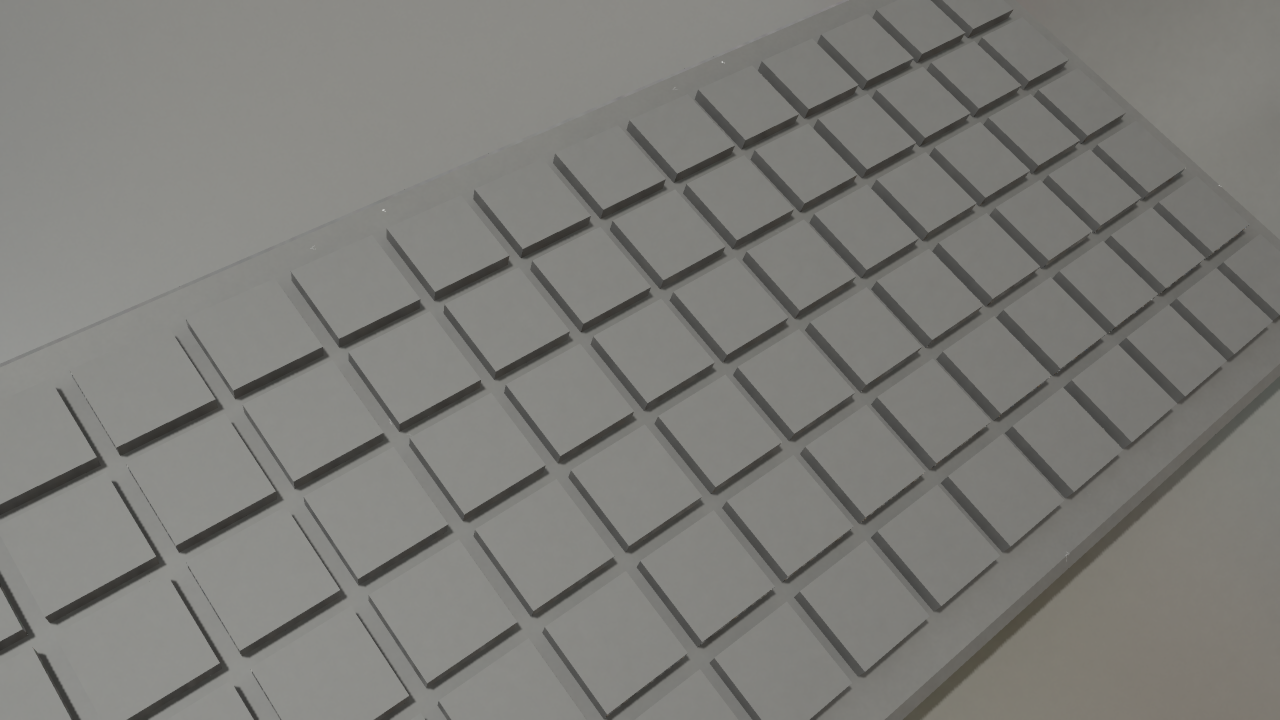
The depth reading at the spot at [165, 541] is 163 mm.
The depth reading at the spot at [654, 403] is 192 mm.
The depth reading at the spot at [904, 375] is 208 mm.
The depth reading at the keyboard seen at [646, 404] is 190 mm.
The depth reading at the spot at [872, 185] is 232 mm.
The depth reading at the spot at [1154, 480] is 208 mm.
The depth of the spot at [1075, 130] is 252 mm.
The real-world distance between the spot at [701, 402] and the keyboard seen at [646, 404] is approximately 10 mm.
